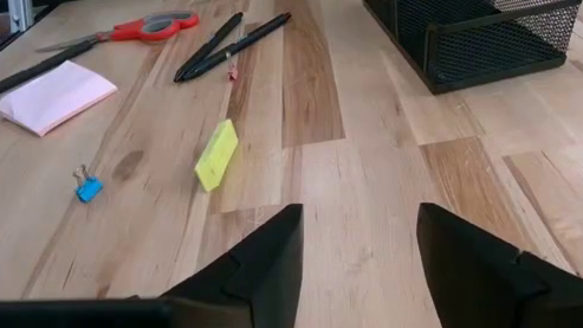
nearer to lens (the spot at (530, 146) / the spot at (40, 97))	The spot at (530, 146).
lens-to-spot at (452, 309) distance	3.2 in.
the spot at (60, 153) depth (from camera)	12.2 in.
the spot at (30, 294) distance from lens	8.4 in.
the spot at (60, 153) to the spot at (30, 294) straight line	5.0 in.
